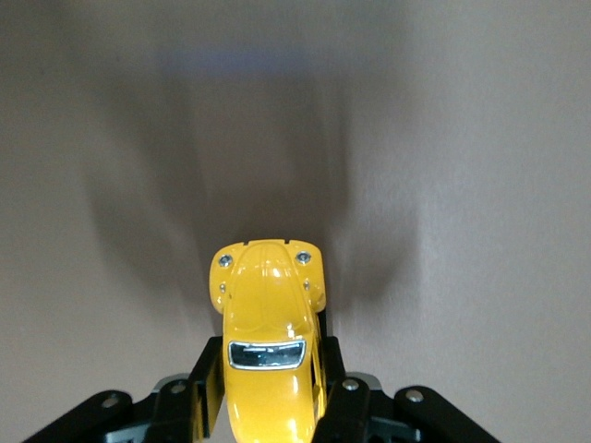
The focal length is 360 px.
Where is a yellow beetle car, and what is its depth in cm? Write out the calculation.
Pixel: (268, 293)
Opposite edges: (223, 341), (319, 341)
Size in the image = 319 - 223 = 96 px
True size ≈ 3.5 cm
Distance from the camera = focal length · true size / size in the image = 360 · 3.5 / 96 = 13.1 cm
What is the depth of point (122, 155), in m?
0.15
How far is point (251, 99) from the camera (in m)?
0.14
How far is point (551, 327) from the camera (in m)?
0.16
